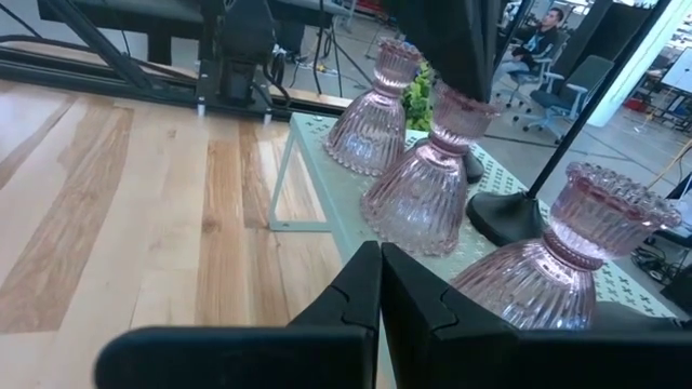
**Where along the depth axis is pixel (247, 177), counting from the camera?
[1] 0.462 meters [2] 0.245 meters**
[1]

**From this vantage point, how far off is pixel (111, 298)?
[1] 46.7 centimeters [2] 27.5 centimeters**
[2]

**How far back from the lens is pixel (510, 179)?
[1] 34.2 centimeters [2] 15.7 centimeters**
[1]

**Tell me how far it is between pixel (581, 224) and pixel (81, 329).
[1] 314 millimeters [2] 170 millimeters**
[1]

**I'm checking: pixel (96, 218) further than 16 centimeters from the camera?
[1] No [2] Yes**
[2]

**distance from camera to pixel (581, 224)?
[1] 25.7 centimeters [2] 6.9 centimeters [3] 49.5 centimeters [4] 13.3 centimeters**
[4]

